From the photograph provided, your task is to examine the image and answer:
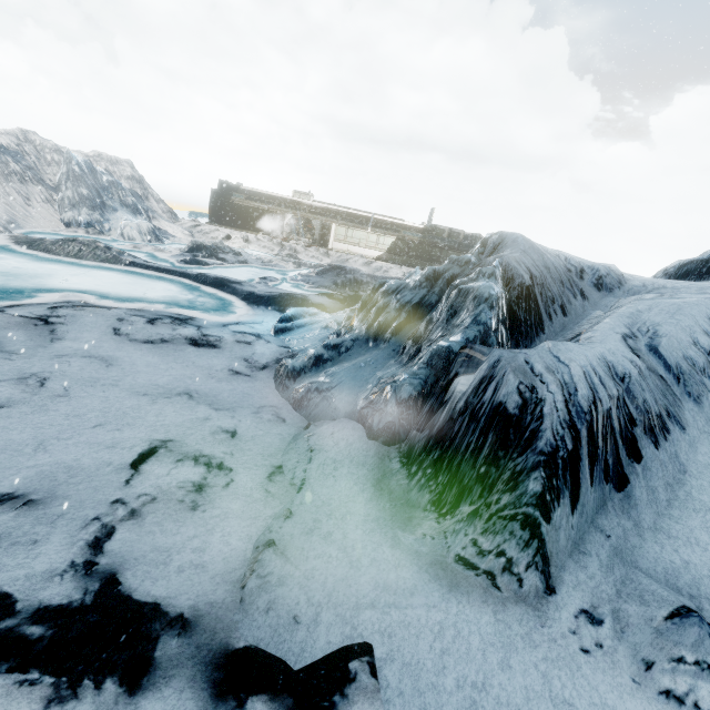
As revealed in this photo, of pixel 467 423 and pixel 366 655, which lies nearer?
pixel 366 655

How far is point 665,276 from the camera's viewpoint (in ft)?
51.1

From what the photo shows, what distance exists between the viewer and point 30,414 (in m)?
6.68

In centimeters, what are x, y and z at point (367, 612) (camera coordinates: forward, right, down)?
(393, 14, 285)

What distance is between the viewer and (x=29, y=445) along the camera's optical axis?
5.98 m

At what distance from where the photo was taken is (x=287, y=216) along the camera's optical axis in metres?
39.1

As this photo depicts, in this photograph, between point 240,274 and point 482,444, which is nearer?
point 482,444

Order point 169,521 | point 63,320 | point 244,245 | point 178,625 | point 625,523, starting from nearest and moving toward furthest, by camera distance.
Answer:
point 178,625, point 625,523, point 169,521, point 63,320, point 244,245

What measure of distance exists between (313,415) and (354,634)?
4.98 meters

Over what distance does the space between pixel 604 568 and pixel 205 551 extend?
483cm

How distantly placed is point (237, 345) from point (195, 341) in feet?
4.14

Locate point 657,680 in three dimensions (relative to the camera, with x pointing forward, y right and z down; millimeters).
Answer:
(3082, 2625, 2827)

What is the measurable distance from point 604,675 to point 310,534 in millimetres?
3511

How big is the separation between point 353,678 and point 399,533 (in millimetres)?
1906

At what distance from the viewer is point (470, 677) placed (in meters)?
3.28

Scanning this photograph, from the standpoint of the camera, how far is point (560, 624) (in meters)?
3.55

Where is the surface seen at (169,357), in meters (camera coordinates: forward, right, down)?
(10.04, -5.25, 0.08)

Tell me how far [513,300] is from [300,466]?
19.8 feet

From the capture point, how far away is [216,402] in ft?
27.6

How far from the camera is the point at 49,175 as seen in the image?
1090 inches

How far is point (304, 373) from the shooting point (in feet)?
30.6

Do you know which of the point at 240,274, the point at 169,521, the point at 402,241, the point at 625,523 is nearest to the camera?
the point at 625,523
